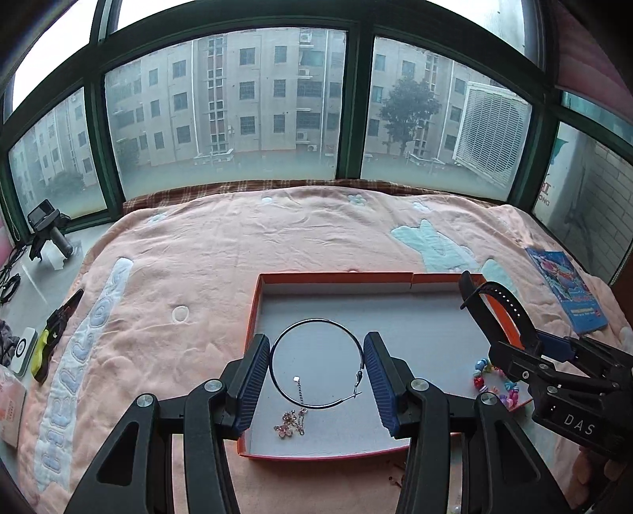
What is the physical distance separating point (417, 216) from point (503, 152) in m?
0.45

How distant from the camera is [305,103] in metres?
0.42

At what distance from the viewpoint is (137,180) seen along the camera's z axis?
456 mm

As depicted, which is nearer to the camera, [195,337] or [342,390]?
[342,390]

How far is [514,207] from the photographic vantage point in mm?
553

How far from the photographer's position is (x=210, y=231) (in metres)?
0.38

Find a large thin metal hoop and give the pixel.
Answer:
(317,323)

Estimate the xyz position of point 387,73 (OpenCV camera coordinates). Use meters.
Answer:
(0.151, -0.432, 0.372)

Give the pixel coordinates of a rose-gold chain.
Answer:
(293, 423)

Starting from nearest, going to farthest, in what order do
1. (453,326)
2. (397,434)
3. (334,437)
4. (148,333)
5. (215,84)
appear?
1. (397,434)
2. (334,437)
3. (148,333)
4. (453,326)
5. (215,84)

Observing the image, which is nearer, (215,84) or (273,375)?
(273,375)

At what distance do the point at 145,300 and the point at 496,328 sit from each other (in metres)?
0.38

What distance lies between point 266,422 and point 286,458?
4.9cm

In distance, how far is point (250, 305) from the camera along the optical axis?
0.894ft

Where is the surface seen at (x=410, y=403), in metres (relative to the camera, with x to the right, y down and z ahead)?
(0.032, 0.044, 0.070)

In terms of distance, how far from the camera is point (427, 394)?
0.227 feet

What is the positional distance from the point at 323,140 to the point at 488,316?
0.48 m

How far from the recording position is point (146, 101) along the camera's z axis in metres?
0.33

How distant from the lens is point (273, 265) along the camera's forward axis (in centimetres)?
32.7

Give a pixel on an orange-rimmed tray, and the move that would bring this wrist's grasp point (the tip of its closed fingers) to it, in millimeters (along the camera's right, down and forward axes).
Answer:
(336, 278), offset (23, -31, 148)
